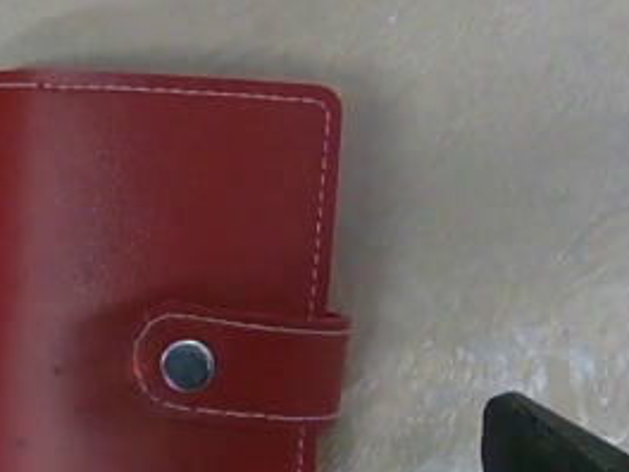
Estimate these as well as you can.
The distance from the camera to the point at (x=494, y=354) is 19.3 cm.
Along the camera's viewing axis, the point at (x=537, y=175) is 19.2 cm out.
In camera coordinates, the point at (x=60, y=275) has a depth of 17.4 cm.
